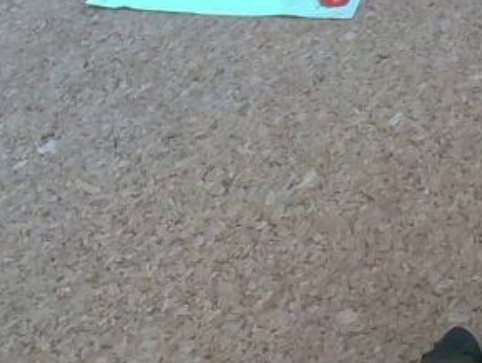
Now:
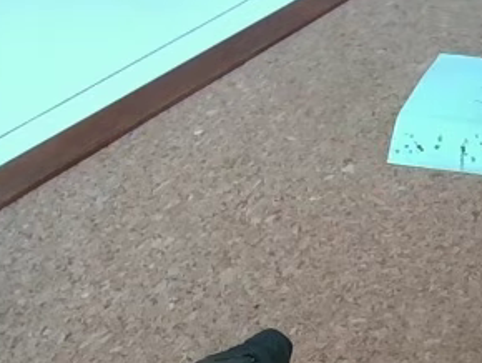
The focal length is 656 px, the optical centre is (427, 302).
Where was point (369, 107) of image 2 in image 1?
[81, 56]
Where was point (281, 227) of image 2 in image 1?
out of view
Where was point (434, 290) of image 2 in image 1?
[170, 307]
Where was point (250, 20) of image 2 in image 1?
out of view
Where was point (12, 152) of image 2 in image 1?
out of view
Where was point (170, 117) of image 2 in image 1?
out of view
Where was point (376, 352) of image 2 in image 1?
out of view
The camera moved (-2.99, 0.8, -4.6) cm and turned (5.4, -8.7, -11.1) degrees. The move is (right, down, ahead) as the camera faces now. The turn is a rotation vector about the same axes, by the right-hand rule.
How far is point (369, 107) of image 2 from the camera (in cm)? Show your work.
Same point in image 1: (81, 56)
Lens distortion: too large to triangulate
Estimated depth ≈ 22.7 cm
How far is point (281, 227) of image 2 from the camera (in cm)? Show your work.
Same point in image 1: out of view, so can't triangulate
Estimated depth ≈ 18.6 cm
